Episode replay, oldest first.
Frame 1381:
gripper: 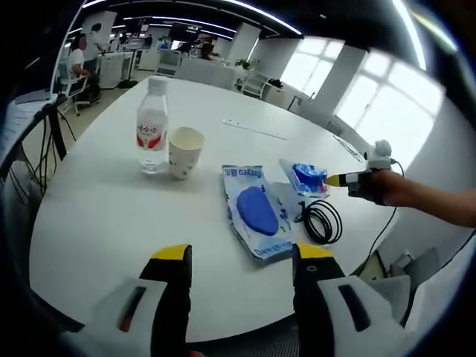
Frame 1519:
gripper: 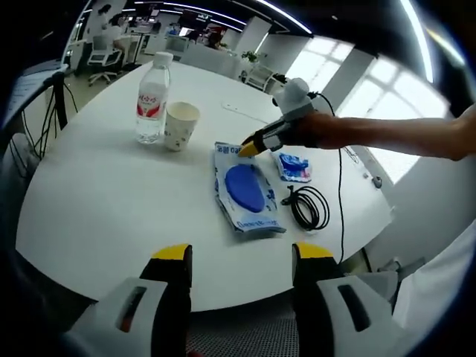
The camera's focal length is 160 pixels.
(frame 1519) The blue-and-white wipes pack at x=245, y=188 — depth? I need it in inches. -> 11.7 inches
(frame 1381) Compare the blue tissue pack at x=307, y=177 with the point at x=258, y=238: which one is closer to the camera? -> the point at x=258, y=238
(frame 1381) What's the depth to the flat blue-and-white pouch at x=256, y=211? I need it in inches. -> 11.3 inches
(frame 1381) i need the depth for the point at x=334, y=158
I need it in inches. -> 32.1 inches
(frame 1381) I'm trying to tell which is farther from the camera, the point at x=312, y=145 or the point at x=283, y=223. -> the point at x=312, y=145
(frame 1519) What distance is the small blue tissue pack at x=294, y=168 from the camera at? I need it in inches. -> 17.2 inches
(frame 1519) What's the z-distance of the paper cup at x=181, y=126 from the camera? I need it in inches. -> 9.6 inches
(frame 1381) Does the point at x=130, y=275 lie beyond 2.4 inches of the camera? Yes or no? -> yes
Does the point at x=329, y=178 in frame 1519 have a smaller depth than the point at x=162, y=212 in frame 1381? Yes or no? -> no
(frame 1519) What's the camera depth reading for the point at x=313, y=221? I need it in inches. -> 13.3 inches
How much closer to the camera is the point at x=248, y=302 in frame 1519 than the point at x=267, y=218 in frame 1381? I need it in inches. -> 4.5 inches
